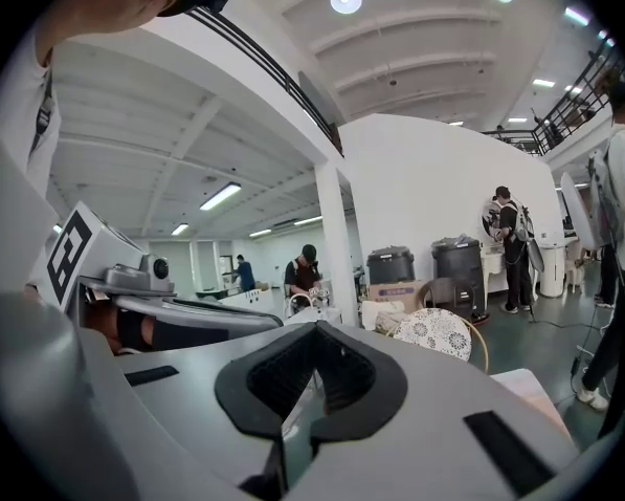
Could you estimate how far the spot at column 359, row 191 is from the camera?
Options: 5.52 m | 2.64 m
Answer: 2.64 m
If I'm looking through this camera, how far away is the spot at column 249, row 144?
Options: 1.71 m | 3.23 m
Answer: 1.71 m
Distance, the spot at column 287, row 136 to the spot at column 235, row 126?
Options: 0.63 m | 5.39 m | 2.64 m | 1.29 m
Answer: 0.63 m
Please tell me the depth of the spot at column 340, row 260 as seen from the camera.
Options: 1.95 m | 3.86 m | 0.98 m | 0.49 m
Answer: 1.95 m
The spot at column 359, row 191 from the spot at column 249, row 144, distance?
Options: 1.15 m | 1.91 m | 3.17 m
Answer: 1.91 m
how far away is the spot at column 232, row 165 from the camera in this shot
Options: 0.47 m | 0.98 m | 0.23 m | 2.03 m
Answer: 2.03 m
